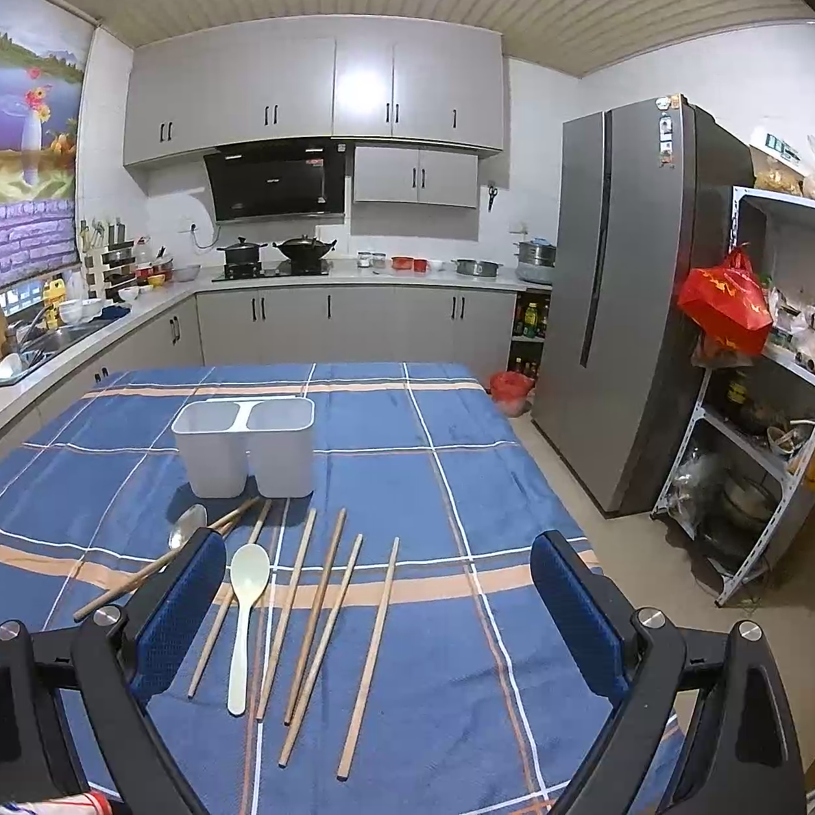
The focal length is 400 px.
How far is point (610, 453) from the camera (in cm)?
148.8
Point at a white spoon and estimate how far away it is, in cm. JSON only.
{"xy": [249, 570], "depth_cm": 32.7}
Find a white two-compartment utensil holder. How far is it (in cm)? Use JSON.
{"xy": [224, 438], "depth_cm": 38.6}
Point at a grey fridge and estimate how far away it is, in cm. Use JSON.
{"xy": [649, 172], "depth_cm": 100.5}
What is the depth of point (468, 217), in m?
2.547
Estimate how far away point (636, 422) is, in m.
1.314
